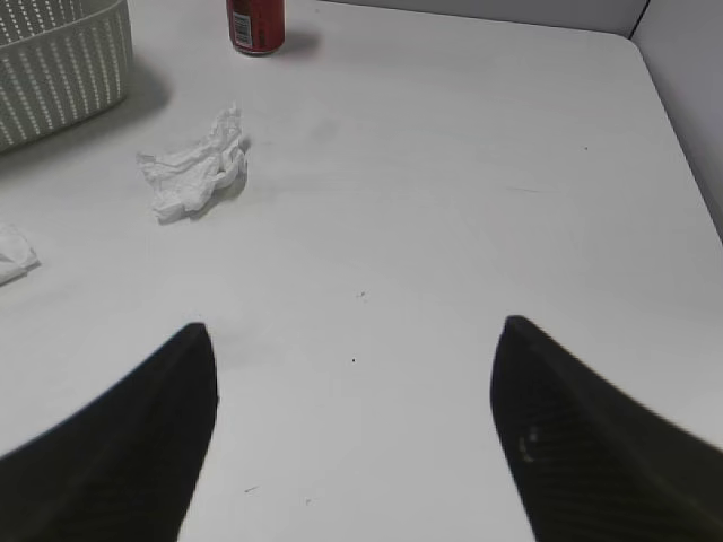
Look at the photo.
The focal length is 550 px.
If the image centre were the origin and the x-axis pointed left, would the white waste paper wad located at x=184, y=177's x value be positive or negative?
Positive
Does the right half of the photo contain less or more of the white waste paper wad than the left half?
Less
